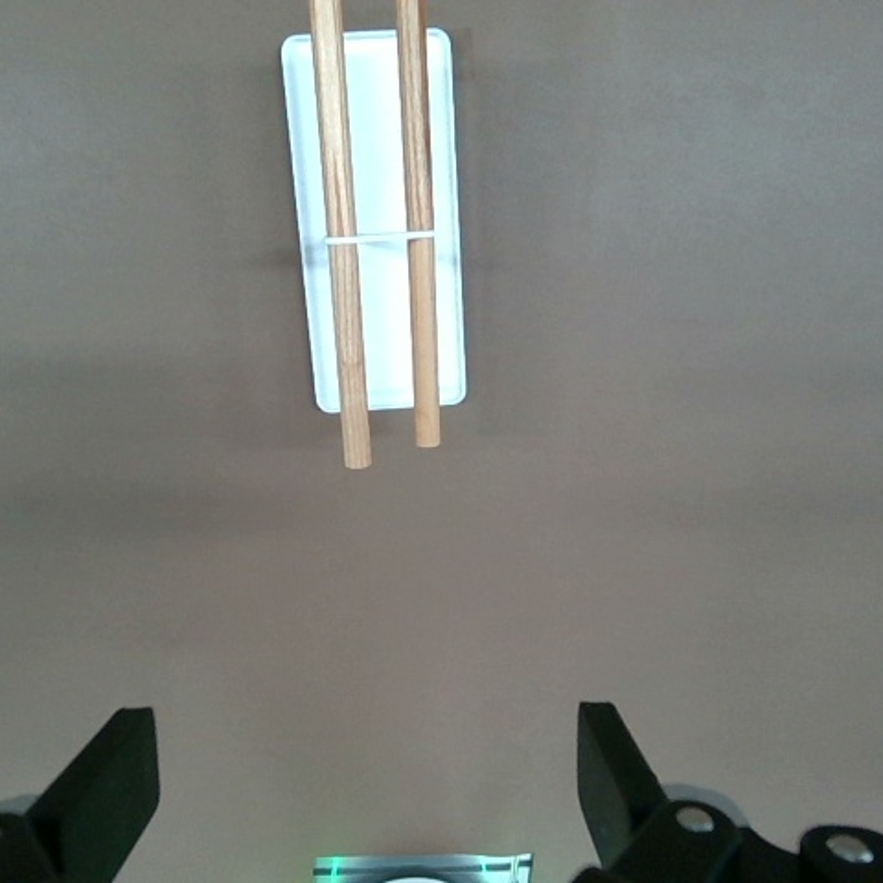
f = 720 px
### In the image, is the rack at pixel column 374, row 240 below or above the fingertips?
Above.

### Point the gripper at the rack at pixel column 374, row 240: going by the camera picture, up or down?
Up.

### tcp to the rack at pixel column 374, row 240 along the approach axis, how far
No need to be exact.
Around 203 millimeters.

